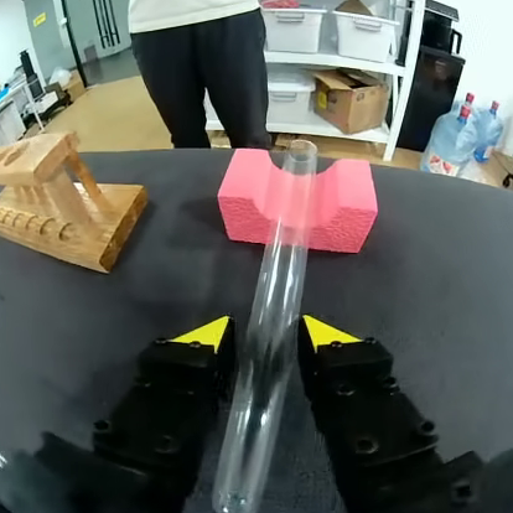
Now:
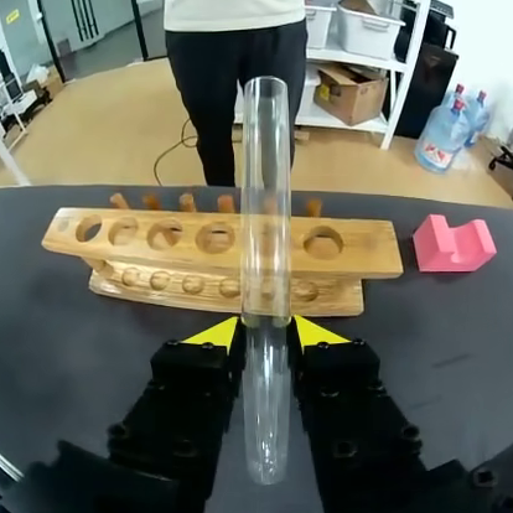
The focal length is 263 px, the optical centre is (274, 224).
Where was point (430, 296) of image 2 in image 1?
[218, 276]
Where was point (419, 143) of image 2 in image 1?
[424, 155]
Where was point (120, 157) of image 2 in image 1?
hidden
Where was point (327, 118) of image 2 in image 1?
[325, 126]
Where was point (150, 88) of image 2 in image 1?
hidden
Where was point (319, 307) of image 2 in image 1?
[67, 249]
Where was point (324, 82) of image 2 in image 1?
[320, 89]
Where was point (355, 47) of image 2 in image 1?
[348, 50]
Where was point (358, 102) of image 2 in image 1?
[354, 108]
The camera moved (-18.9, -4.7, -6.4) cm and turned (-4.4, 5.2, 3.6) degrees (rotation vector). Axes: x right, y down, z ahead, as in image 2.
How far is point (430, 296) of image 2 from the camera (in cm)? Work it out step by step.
In image 1: (218, 276)
Lens distortion: too large to triangulate
Estimated depth: about 20.7 cm
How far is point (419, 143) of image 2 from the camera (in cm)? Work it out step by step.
In image 1: (424, 155)
Lens distortion: too large to triangulate
Estimated depth: about 142.9 cm
